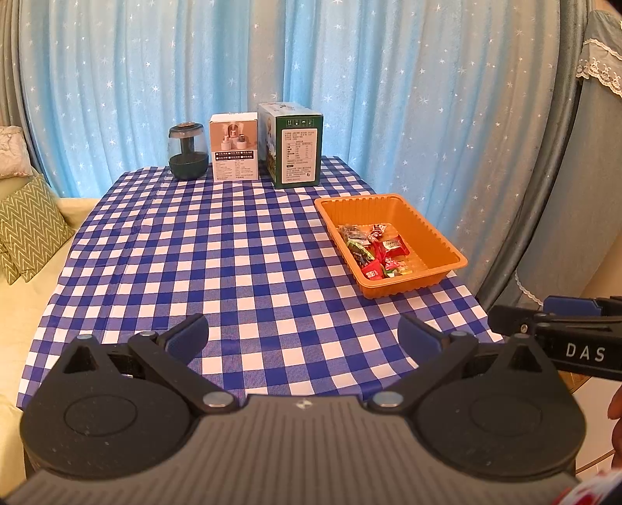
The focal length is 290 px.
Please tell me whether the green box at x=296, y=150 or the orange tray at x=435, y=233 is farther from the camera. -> The green box.
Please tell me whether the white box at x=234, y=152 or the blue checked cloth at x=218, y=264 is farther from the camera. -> The white box.
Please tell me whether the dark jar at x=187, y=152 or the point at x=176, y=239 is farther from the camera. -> The dark jar at x=187, y=152.
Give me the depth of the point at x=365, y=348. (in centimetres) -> 38.9 cm.
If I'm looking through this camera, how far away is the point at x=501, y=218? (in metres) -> 1.110 m.
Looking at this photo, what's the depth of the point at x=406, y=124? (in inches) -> 38.4 in.
